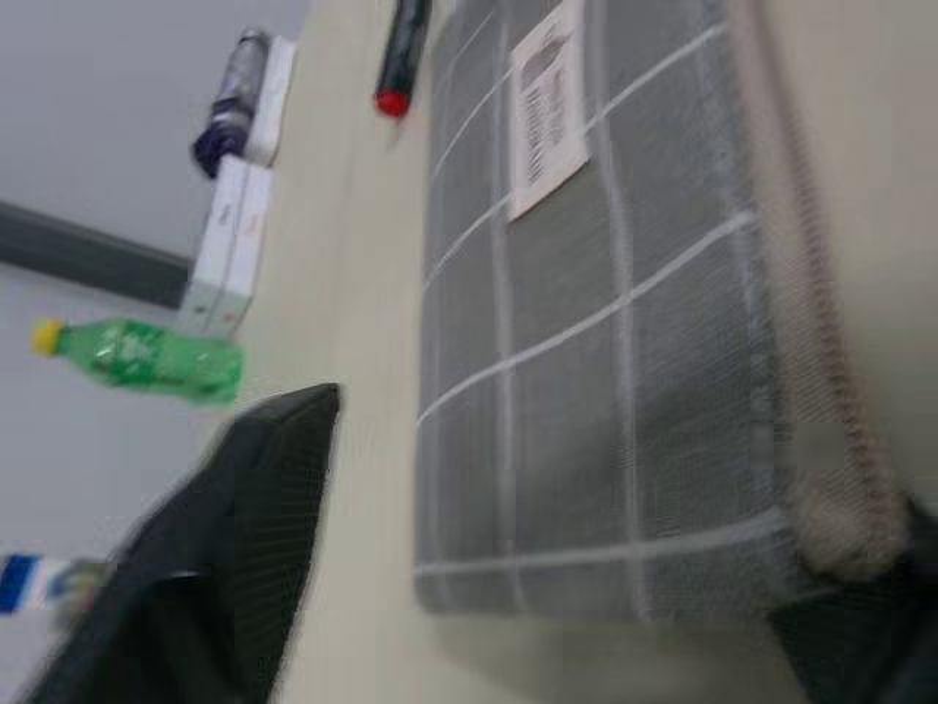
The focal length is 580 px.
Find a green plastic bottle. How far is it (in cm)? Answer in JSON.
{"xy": [138, 355], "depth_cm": 47.2}
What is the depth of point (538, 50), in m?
0.163
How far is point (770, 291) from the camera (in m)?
0.080
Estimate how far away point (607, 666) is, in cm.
10.6
